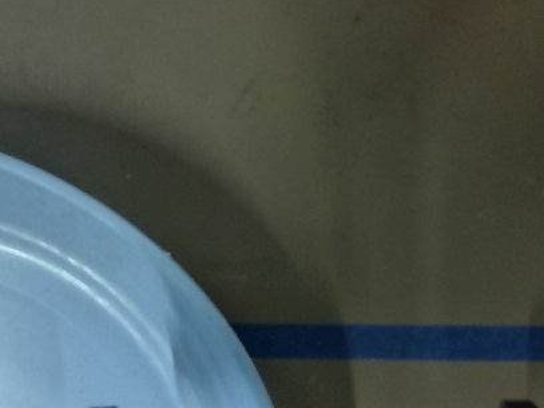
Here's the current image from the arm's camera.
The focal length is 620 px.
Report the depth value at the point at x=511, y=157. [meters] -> 0.155m
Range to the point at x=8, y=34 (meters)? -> 0.151m
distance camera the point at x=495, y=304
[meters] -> 0.163m
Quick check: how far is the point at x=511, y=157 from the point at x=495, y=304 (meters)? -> 0.039m
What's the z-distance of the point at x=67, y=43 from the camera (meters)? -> 0.151m
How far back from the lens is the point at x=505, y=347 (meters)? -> 0.165m
